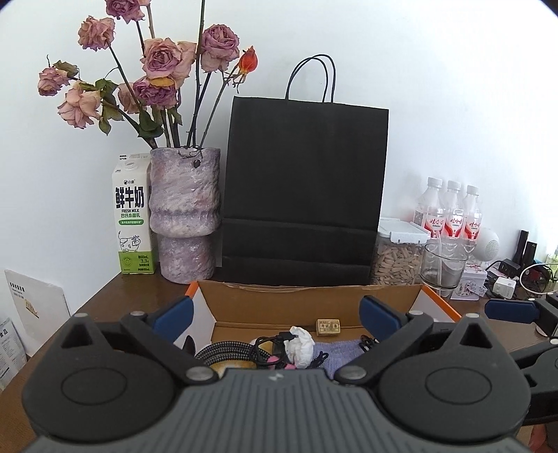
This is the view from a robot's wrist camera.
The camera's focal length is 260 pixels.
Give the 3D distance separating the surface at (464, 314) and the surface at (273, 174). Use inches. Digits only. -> 17.0
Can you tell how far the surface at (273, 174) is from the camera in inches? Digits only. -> 15.7
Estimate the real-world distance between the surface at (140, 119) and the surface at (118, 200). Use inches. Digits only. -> 6.2
